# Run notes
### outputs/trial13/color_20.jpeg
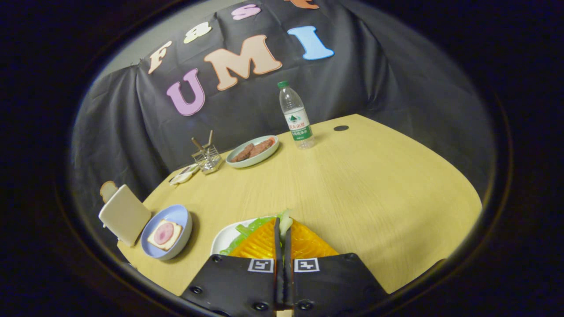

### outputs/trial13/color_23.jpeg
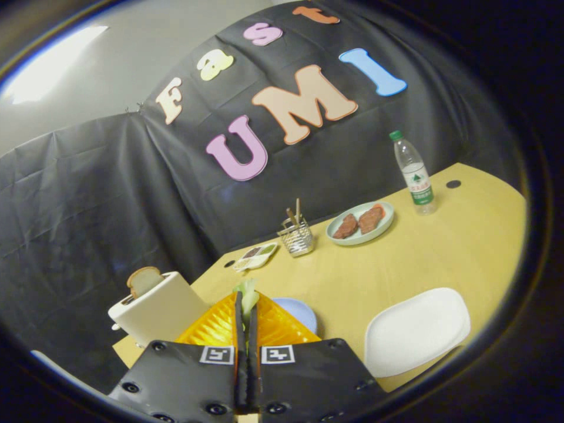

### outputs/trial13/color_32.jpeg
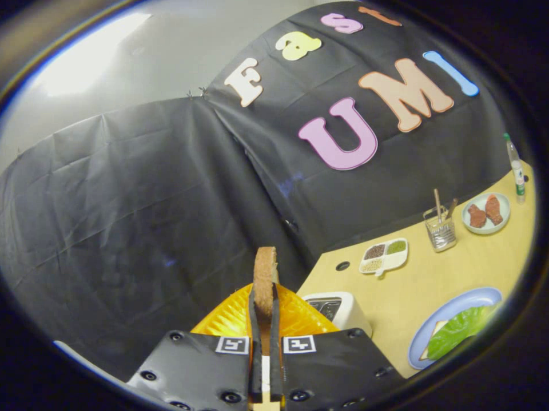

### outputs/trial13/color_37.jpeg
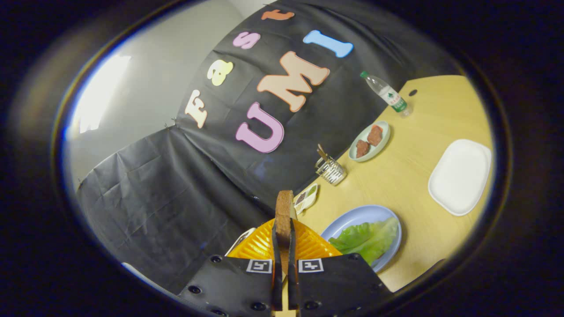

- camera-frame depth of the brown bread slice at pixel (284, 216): 0.12 m
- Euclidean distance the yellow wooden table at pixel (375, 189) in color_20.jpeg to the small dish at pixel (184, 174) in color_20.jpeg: 0.76 m
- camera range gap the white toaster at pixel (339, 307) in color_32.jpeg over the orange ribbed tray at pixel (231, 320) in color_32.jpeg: 0.14 m
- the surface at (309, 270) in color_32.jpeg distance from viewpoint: 0.94 m
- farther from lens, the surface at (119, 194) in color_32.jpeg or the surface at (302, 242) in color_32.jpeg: the surface at (302, 242) in color_32.jpeg
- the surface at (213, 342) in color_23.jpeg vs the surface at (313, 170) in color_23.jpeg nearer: the surface at (213, 342) in color_23.jpeg
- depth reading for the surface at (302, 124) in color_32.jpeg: 0.84 m
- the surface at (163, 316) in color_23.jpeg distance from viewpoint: 0.29 m
